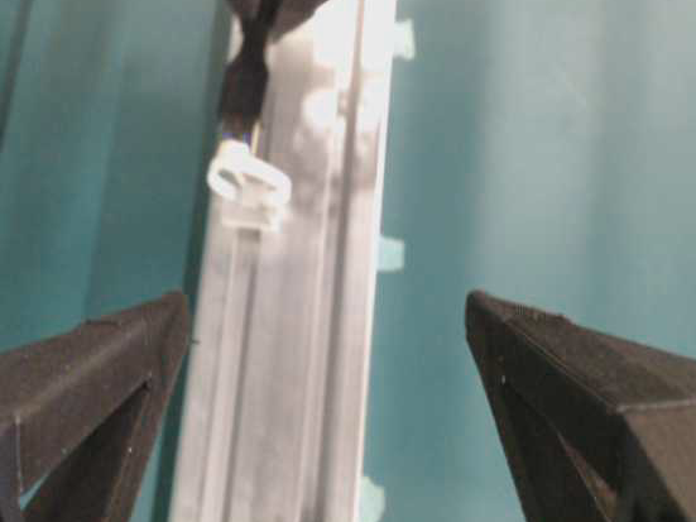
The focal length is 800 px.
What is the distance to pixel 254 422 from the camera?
0.885 feet

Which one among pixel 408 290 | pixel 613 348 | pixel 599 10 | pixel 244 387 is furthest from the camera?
pixel 599 10

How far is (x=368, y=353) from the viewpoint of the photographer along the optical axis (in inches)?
11.15

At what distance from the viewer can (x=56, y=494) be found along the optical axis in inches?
4.61

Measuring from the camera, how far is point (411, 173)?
316 mm

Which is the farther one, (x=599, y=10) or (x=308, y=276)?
(x=599, y=10)

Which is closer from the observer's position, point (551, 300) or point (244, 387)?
point (244, 387)

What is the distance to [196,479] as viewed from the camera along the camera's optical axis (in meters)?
0.259

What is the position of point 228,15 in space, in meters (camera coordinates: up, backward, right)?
(0.099, -0.327, -0.049)

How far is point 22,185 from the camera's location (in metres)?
0.303

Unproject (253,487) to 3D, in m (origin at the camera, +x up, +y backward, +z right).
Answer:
(-0.074, -0.262, -0.031)

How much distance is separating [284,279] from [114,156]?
0.085 m

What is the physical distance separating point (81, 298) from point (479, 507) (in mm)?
162

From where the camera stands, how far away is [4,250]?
29.6 cm

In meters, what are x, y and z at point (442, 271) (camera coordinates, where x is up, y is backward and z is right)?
(-0.004, -0.307, 0.036)

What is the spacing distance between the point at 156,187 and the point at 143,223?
0.015m

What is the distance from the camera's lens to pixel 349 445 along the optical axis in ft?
0.892

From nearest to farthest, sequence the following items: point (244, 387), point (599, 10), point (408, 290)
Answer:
point (244, 387)
point (408, 290)
point (599, 10)

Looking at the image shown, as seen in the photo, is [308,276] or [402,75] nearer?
[308,276]

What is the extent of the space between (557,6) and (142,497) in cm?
25.6

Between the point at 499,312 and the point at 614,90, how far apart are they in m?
0.230

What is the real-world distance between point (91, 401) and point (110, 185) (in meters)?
0.215

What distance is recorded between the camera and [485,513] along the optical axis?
0.285 m
